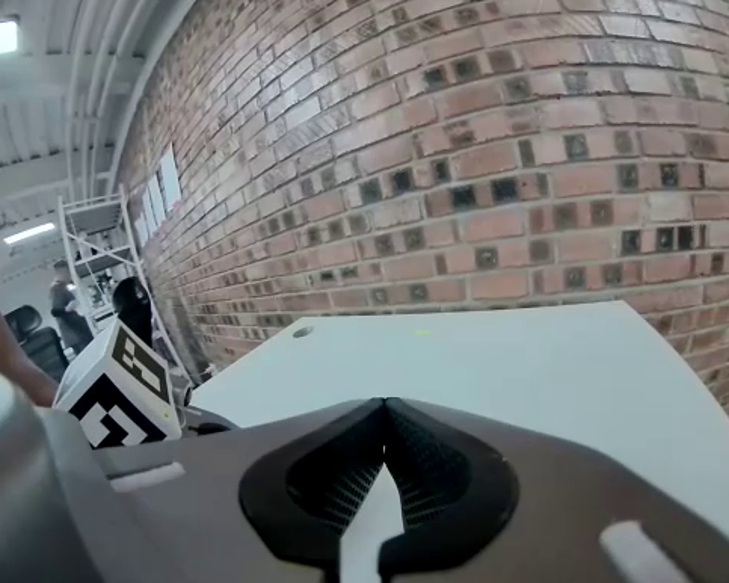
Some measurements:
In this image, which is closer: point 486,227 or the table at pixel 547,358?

Looks like the table at pixel 547,358.

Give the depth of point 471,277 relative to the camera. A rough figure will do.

The depth is 426 mm.

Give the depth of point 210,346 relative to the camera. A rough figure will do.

It's 1257 mm away.

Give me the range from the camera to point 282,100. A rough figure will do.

Looks like 482 mm.

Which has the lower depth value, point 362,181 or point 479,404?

I'd say point 479,404.

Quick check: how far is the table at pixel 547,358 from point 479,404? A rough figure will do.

Best guess: 124 mm.

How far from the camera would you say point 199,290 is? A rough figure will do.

It's 1064 mm away.

